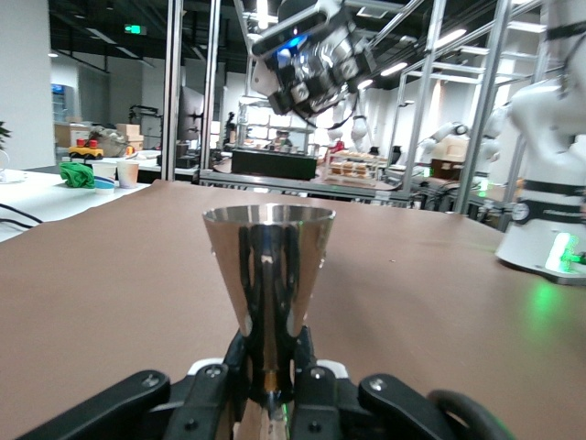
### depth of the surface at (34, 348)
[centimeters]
32.0 centimeters

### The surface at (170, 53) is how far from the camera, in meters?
1.223 meters

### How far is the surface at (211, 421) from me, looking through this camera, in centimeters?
8.7 centimeters

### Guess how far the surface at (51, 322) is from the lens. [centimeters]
36.4 centimeters

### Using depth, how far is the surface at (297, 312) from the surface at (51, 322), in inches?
14.4 inches

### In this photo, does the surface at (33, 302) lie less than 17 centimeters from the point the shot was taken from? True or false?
false

